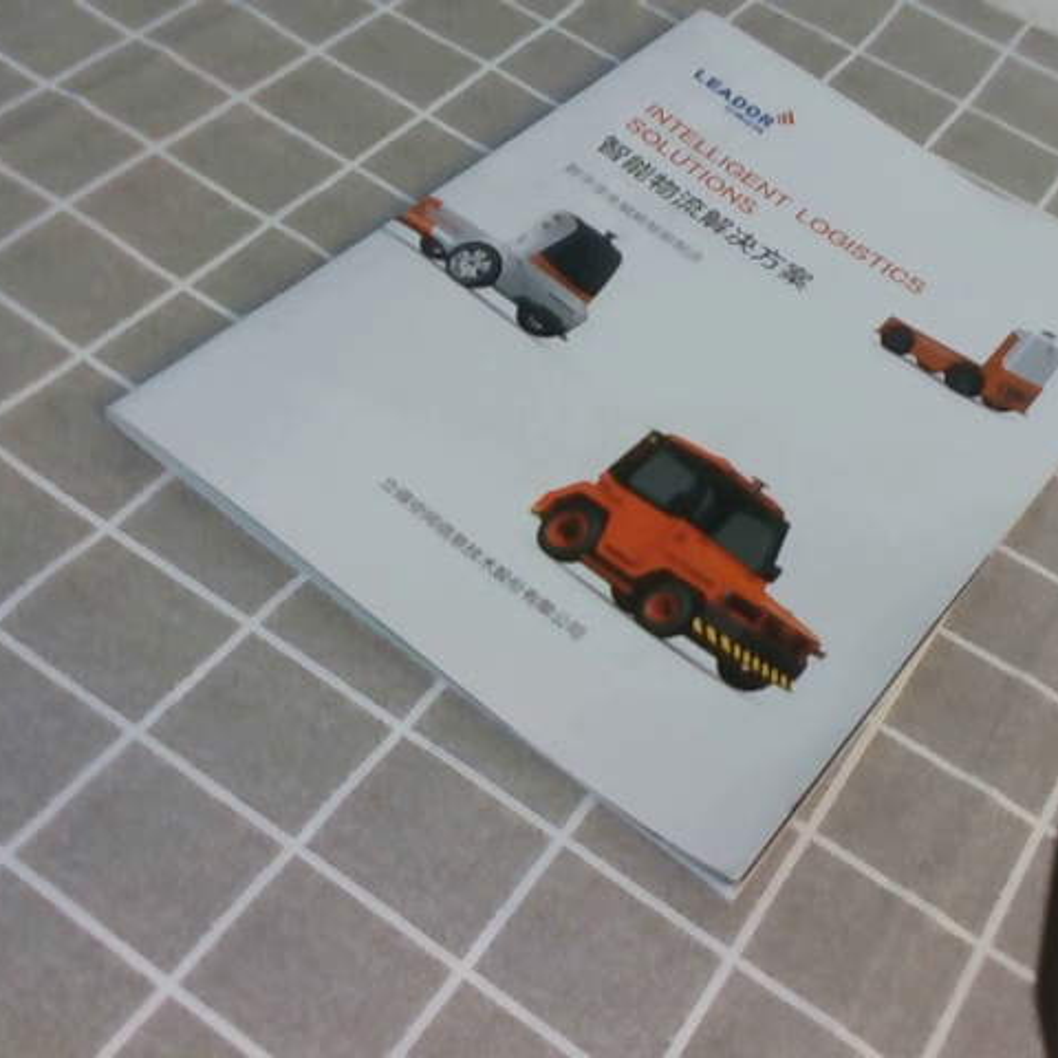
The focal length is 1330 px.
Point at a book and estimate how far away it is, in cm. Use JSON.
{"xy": [684, 419], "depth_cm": 41.4}
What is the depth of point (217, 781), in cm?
32.3
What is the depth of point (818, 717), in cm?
36.1
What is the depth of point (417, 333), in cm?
41.4
